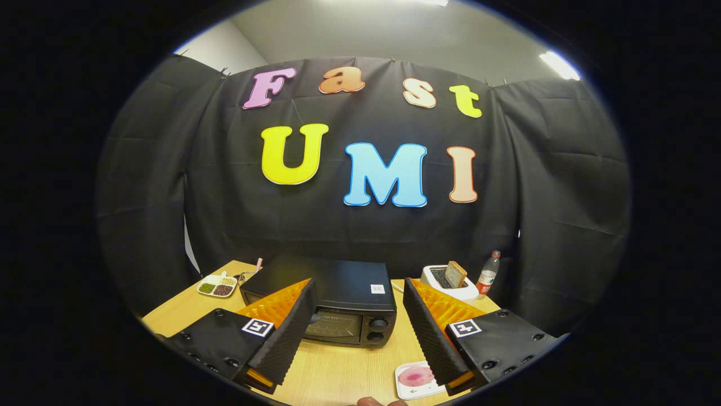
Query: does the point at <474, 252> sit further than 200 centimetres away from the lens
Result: no
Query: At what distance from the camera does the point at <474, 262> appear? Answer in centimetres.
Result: The camera is 76.7 centimetres from the point at <474, 262>.
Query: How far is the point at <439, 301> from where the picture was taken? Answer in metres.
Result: Depth: 0.097 metres.
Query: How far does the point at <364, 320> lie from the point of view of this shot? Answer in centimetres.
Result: It's about 26.8 centimetres away.
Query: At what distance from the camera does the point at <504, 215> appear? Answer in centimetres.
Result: Roughly 74.0 centimetres from the viewpoint.
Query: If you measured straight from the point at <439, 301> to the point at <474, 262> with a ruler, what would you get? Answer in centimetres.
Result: approx 88.2 centimetres
